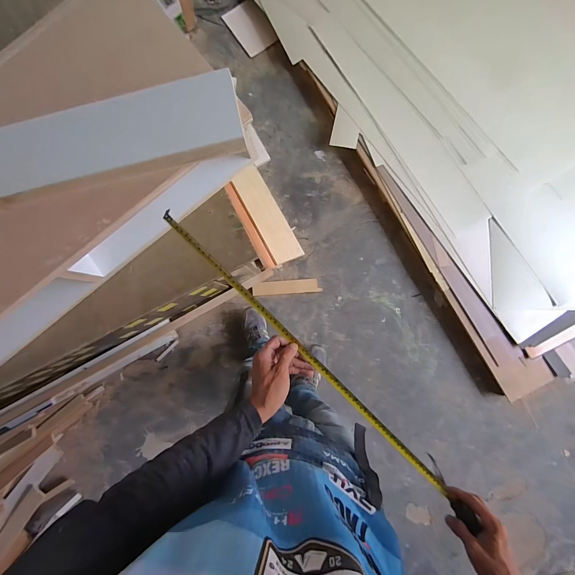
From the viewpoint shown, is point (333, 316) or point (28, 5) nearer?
point (28, 5)

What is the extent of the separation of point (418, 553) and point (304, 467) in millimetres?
1275

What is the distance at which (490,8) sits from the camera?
4.509 feet

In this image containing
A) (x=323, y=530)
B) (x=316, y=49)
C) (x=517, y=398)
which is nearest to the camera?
(x=323, y=530)

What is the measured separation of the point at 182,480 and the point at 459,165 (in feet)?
5.040

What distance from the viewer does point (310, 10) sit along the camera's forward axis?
1.426 meters

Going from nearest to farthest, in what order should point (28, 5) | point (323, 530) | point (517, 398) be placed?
point (323, 530)
point (28, 5)
point (517, 398)

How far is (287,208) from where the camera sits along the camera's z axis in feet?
4.605

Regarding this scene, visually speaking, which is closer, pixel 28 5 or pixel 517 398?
pixel 28 5

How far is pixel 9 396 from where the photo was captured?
1.227m

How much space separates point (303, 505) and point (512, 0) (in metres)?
2.068

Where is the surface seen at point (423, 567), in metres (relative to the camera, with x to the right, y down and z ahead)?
(0.551, 1.136, 1.210)

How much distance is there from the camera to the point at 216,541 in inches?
11.05

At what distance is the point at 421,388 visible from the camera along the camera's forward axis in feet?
4.243

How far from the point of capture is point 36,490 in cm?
129.0

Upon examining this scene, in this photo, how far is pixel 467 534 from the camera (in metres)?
0.496

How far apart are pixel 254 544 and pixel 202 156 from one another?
0.470 metres

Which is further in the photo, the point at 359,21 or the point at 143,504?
the point at 359,21

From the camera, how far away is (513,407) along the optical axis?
1240 millimetres

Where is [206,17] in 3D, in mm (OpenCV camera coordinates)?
(-396, -1323, 1458)

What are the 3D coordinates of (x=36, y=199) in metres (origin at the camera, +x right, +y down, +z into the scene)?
(-0.374, -0.131, 0.443)

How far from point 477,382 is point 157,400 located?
1418 mm

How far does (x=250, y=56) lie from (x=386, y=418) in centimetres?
180.3
